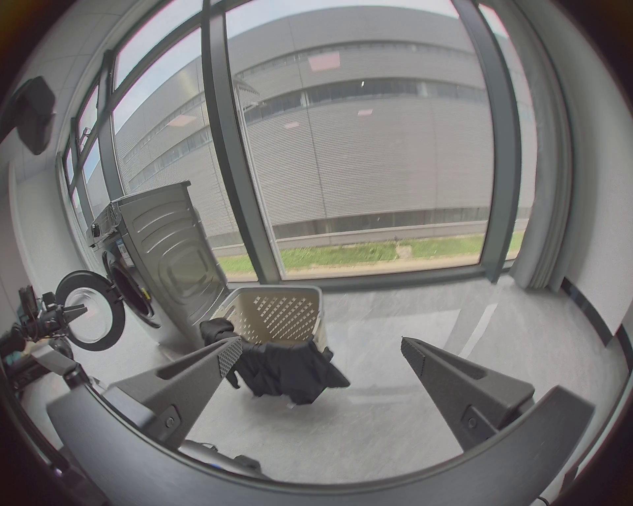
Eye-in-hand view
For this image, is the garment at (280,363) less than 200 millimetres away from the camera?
No

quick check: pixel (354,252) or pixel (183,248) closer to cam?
pixel (183,248)

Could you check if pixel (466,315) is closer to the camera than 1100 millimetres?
Yes

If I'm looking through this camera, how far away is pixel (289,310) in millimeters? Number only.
677

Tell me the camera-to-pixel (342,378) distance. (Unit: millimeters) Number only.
441

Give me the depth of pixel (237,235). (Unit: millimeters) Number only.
1055

